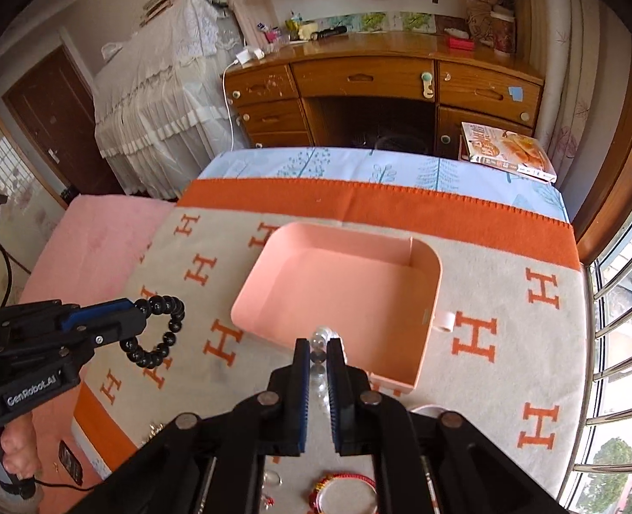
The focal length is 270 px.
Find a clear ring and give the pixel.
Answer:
(346, 503)

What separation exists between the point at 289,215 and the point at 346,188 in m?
0.087

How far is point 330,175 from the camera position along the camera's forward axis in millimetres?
390

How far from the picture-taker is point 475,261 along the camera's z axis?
0.831ft

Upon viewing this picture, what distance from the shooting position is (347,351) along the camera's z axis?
0.773ft

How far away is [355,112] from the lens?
1.119 meters

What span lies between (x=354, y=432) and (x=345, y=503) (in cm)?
18.3

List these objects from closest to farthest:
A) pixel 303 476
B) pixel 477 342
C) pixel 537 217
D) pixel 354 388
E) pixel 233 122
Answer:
pixel 354 388, pixel 303 476, pixel 477 342, pixel 537 217, pixel 233 122

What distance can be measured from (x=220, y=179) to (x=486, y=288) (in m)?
0.455

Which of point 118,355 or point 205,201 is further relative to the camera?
point 205,201

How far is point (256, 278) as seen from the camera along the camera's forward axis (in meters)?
0.266

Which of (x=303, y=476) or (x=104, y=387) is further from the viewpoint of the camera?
(x=104, y=387)

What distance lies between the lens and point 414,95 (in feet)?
2.266

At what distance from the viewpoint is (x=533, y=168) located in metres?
0.435

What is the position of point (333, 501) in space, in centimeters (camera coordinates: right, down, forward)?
(1.5, 21.0, 15.6)

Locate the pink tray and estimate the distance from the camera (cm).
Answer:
(337,290), 27.4 cm

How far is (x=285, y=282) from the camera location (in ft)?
0.969

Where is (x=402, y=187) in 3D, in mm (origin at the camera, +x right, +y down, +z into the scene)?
(115, -94, 335)

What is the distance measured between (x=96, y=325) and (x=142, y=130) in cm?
157.9
